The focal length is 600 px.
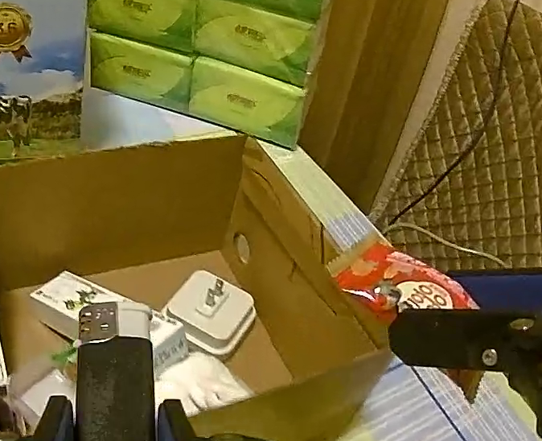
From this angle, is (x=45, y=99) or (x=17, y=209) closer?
(x=17, y=209)

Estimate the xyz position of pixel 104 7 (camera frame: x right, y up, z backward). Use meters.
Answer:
(-0.175, 0.241, -0.624)

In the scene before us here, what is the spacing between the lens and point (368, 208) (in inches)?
47.54

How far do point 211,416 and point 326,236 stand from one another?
0.16 meters

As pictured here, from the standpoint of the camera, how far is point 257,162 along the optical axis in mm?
455

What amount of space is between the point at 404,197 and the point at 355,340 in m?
0.71

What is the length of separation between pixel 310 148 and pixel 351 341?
63.8cm

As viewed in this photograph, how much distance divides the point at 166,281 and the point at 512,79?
2.162ft

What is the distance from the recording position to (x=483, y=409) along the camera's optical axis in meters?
0.49

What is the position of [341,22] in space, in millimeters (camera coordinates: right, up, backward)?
(114, 289, -854)

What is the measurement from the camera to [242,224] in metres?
0.49

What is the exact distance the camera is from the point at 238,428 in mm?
308

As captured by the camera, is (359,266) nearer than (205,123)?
Yes

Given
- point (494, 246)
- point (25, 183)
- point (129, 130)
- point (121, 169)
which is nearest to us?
point (25, 183)

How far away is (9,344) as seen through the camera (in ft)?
1.34

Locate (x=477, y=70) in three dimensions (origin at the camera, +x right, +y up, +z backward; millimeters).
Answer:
(339, 238, -905)

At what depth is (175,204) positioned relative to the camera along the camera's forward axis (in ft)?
1.55

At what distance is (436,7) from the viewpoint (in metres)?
0.98

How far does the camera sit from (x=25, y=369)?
15.53 inches

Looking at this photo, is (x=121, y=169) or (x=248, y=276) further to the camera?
(x=248, y=276)

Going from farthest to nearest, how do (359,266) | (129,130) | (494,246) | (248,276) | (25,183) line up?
(494,246), (129,130), (248,276), (25,183), (359,266)

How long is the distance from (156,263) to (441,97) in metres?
0.65

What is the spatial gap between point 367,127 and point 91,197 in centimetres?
73.4
